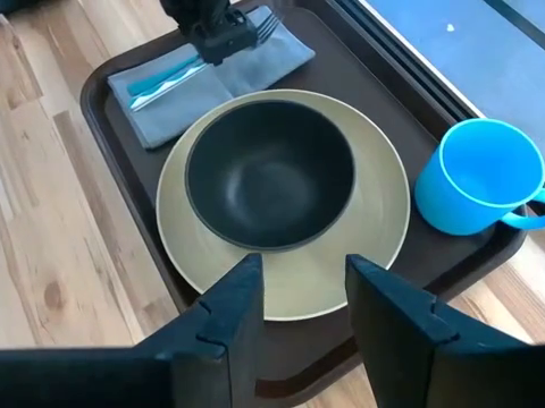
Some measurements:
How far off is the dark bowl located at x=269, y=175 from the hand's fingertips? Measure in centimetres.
about 28.0 cm

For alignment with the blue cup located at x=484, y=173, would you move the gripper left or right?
right

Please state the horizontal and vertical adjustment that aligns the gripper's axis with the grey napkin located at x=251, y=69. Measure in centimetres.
4.2 cm to the left; 5.4 cm up

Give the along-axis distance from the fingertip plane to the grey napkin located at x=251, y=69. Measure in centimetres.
about 40.1 cm

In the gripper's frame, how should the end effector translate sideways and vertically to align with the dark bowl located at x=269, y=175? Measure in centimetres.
1.8 cm to the left; 4.9 cm down

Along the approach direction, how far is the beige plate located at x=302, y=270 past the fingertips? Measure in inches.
about 8.8 in

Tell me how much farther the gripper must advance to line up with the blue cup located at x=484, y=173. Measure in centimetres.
about 26.0 cm

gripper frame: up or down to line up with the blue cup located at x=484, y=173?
down

